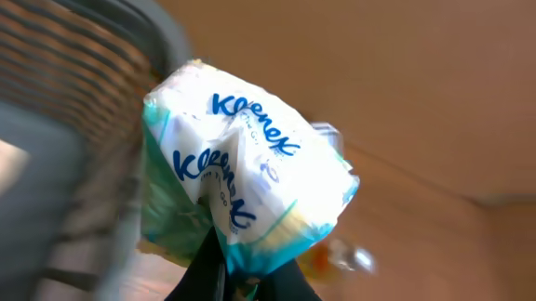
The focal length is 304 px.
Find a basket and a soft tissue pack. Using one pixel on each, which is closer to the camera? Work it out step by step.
Basket: pixel (53, 70), depth ~ 31.5 cm
Soft tissue pack: pixel (247, 185), depth ~ 6.9 cm
Depths: 6.9 < 31.5
Closer to the camera: soft tissue pack
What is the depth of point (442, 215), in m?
0.897
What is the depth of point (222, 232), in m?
0.071
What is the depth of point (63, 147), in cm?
40.9
